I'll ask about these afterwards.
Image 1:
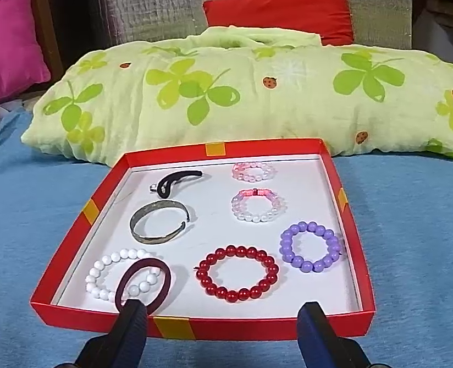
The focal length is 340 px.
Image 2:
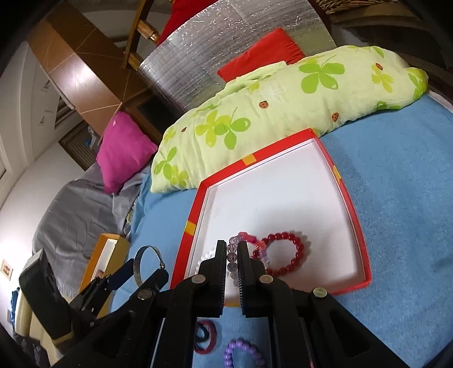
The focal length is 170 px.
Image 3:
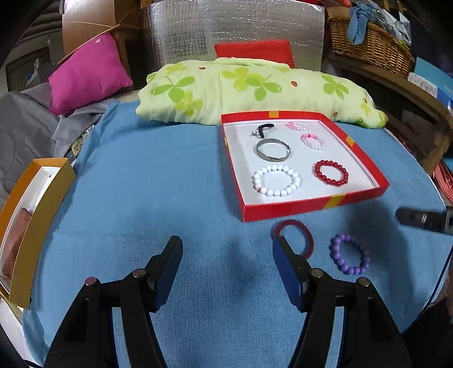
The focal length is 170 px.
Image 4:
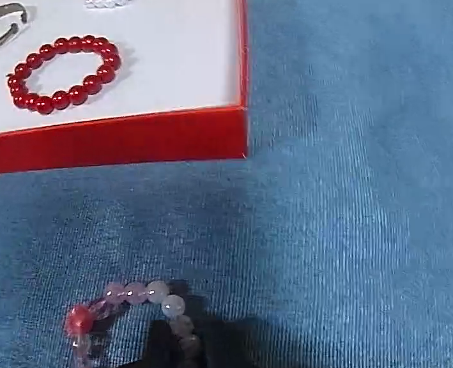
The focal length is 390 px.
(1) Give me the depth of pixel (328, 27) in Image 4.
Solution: About 8.5 inches
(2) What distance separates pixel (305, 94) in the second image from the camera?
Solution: About 9.9 inches
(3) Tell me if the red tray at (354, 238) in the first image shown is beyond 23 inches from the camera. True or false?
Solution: False
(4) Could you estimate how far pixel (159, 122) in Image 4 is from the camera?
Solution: About 5.7 inches
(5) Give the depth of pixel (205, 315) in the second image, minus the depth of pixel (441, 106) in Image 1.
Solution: -12.9 inches
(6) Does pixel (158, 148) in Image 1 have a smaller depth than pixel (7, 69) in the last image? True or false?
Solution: False
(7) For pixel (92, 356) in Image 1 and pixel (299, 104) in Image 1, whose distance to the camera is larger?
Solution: Pixel (299, 104) in Image 1
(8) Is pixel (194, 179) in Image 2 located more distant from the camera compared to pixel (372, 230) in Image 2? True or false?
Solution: True
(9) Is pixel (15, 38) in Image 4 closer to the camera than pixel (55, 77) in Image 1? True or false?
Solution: True
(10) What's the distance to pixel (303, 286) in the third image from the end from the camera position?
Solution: About 6.2 inches
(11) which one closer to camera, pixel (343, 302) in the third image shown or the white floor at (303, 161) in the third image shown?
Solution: Pixel (343, 302) in the third image shown
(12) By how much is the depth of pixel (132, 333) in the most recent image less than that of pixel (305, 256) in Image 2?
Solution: 2.0 inches
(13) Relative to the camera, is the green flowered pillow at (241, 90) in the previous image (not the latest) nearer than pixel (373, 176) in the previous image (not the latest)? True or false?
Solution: False
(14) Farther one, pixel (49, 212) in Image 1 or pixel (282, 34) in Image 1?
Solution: Pixel (282, 34) in Image 1
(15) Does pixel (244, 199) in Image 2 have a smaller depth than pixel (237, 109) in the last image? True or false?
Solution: False
